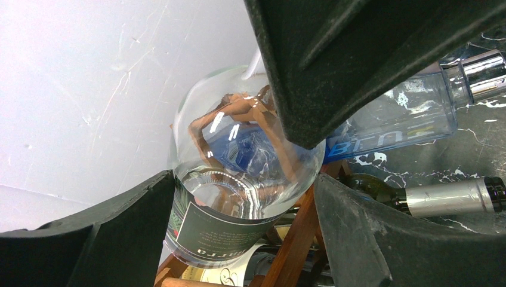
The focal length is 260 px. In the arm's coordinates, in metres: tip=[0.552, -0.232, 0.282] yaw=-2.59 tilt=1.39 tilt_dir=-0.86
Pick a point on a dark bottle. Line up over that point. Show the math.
Dark bottle: pixel (471, 195)
Going straight down, the gripper lands at: (244, 176)
Error right in the picture ≈ 0.101 m
Error up in the picture ≈ 0.006 m (measured parallel to the ground, though from here the point appears below the landing spot)
Picture right, in the arm's axes = (cos(yaw), sin(yaw)) = (cos(-2.59), sin(-2.59)) = (-0.852, -0.524)
Picture up, in the arm's axes = (-sin(yaw), cos(yaw)) = (0.524, -0.852)
Move = error right × picture right + error up × picture up = 0.101 × (-0.852, -0.524) + 0.006 × (0.524, -0.852) = (-0.083, -0.058) m
Goal = tip + move = (0.552, -0.232) + (-0.083, -0.058) = (0.469, -0.290) m
Distance to move = √((-0.083)² + (-0.058)²) = 0.101 m
Lined up already (within 0.02 m)? 0.101 ≥ 0.02, so no
